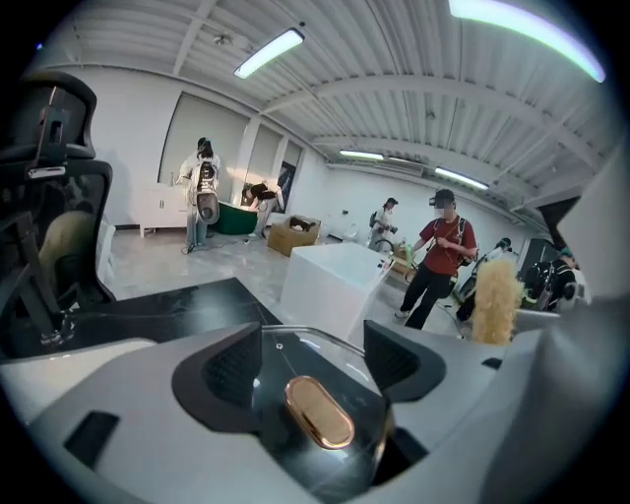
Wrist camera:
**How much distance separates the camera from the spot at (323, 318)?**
Maybe 110.8 cm.

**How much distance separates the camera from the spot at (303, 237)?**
Maybe 260.0 cm.

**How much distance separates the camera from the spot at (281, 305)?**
Maybe 137.3 cm.

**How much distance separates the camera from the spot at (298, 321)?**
Maybe 124.0 cm.

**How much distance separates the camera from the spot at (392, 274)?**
Maybe 318.8 cm.

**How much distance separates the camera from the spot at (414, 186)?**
Maybe 345.0 cm.

